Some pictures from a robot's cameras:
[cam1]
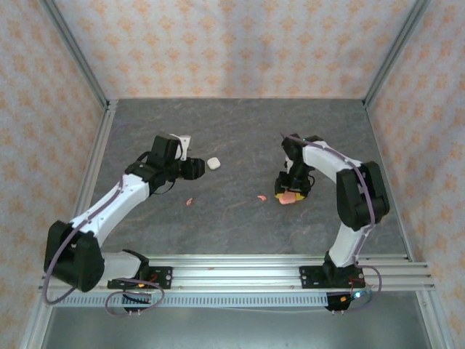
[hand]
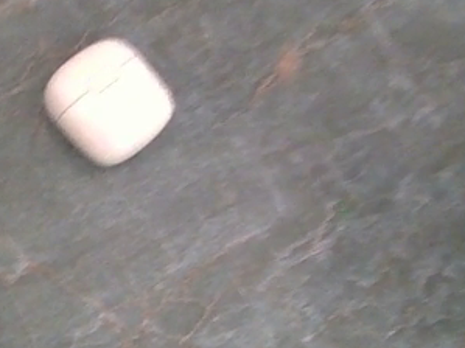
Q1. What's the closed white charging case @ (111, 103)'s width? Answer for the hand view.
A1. 0.045 m

